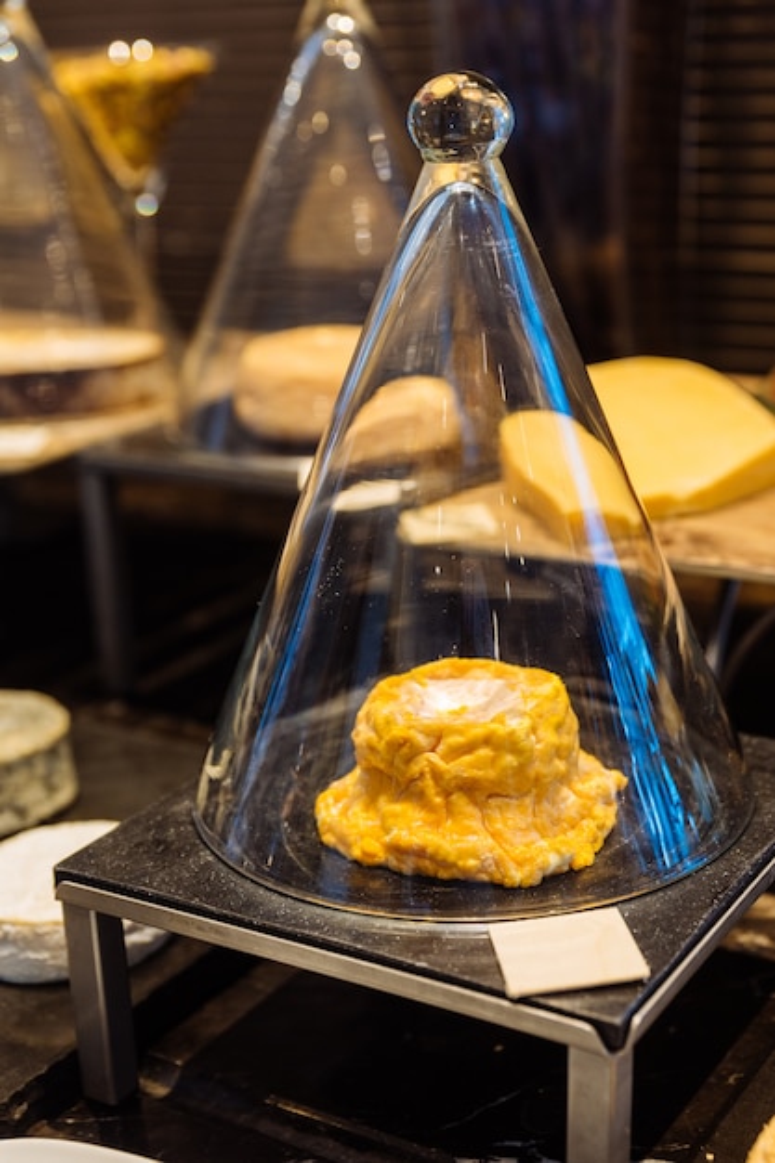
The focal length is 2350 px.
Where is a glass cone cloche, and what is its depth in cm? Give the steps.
Position in the image: (471, 610)
Edges: (463, 75), (471, 914)
Span in pixels = √((471 - 463)² + (914 - 75)²) = 839 px
Physical span ≈ 32.8 cm
Depth = focal length × physical span / span in pixels = 2350 × 32.8 / 839 = 91.9 cm
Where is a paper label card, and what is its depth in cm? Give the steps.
Position in the image: (567, 952)
Edges: (497, 955), (640, 950)
Span in pixels = √((640 - 497)² + (955 - 950)²) = 143 px
Physical span ≈ 5.2 cm
Depth = focal length × physical span / span in pixels = 2350 × 5.2 / 143 = 85.5 cm
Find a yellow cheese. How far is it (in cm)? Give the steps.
Position in the image: (469, 777)
Edges: (335, 781), (625, 781)
Span in pixels = 625 - 335 = 290 px
Physical span ≈ 11.0 cm
Depth = focal length × physical span / span in pixels = 2350 × 11.0 / 290 = 89.1 cm
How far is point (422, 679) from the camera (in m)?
0.911
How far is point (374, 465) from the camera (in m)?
0.928
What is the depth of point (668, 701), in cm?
93.5
